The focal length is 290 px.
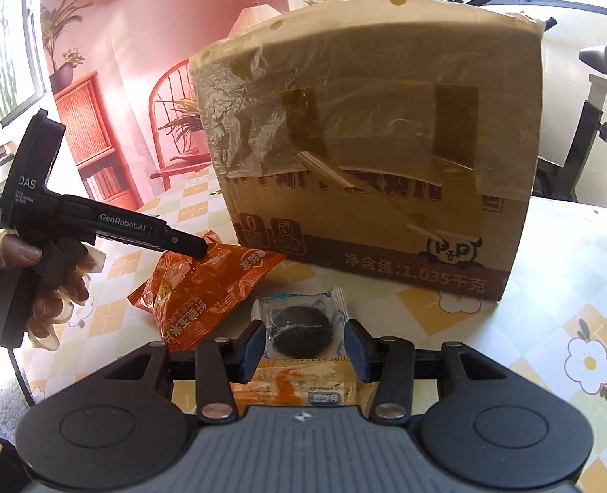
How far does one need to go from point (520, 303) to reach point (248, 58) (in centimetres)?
30.7

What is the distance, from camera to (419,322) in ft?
0.72

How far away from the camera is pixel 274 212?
0.934 ft

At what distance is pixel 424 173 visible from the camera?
7.27 inches

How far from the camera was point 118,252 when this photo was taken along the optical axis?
1.355 feet

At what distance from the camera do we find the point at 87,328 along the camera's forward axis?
0.28 m

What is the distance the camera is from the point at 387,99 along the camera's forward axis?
168 millimetres

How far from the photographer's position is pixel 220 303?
0.780ft

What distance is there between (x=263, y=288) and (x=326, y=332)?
0.394 feet

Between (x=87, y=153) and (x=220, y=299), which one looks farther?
(x=87, y=153)

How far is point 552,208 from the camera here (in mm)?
309

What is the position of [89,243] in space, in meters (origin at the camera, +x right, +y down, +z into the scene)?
(-0.175, -0.004, 0.196)

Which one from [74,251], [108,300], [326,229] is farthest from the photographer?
[108,300]

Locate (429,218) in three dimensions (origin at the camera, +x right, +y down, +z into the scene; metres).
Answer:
(0.093, -0.021, 0.204)

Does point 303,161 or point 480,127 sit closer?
point 480,127

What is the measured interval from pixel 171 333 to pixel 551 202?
1.659 feet

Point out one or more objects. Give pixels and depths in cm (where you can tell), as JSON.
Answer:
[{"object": "black stand", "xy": [582, 143]}, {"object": "pale orange packet", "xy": [297, 388]}, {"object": "clear-wrapped dark cookie", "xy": [301, 329]}, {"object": "taped cardboard box", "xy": [365, 151], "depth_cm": 19.8}]

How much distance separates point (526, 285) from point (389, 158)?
18.2 cm
